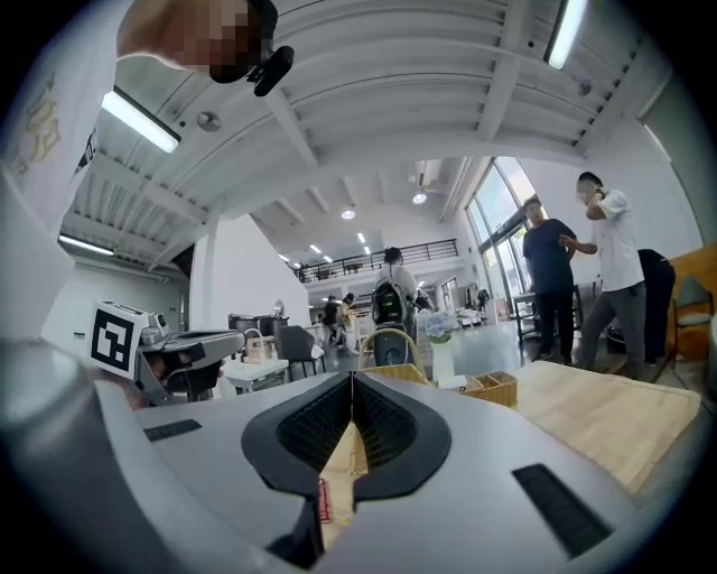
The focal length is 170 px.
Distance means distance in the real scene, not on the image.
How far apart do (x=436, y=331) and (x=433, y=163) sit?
5066 mm

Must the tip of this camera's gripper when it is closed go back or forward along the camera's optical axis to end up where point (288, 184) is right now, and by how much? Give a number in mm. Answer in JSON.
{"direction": "forward", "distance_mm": 1512}

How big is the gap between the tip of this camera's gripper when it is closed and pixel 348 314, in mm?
3544

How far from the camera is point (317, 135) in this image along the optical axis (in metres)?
1.322

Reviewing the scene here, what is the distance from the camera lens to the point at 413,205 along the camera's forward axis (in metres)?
5.534

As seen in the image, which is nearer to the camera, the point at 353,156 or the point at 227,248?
the point at 353,156

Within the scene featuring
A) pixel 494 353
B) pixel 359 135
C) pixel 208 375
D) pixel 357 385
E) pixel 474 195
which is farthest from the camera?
pixel 474 195

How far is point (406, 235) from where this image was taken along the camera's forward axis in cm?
573.3

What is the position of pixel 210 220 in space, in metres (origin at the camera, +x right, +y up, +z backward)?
(-2.001, 0.946, -1.829)

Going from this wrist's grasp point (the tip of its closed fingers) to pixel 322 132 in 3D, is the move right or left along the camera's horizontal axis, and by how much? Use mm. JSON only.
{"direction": "left", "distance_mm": 317}

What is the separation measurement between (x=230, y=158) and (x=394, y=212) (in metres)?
5.318

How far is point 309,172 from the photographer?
156.1 centimetres

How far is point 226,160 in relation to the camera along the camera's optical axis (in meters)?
1.309

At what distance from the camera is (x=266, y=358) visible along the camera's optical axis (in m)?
1.514

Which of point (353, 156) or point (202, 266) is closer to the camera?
point (353, 156)

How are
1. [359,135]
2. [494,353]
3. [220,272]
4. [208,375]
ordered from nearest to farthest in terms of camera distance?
[208,375], [359,135], [220,272], [494,353]

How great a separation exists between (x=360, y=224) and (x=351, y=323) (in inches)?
147.77

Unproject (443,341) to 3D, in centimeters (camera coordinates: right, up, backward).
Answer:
(33.9, -20.3, -59.7)

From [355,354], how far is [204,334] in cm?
366.6

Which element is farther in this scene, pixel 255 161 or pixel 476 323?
pixel 476 323

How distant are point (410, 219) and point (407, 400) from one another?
6414 mm

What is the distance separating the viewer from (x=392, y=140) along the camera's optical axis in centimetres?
139.9

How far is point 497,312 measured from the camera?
389.6cm

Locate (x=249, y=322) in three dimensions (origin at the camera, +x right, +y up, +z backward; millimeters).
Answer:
(-1602, -508, -2310)

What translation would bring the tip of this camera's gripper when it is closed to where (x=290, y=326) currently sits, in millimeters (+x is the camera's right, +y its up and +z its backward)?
(-701, -366, -1675)

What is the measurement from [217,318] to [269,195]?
159.1 centimetres

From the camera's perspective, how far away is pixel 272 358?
4.951 feet
